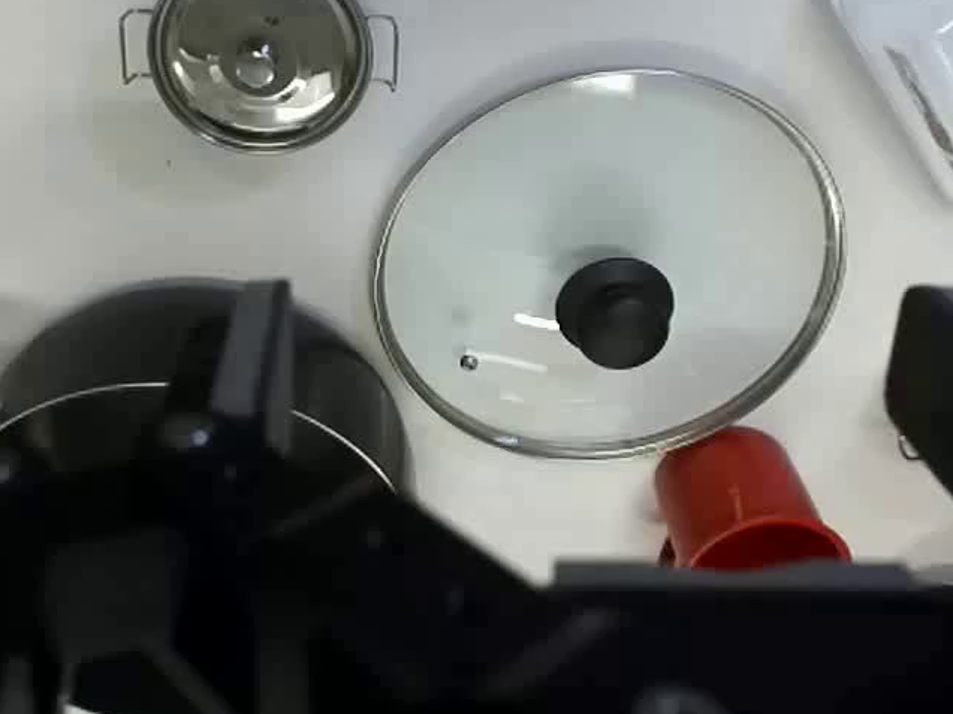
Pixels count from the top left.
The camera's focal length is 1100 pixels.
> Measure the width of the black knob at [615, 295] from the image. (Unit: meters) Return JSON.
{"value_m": 0.063}
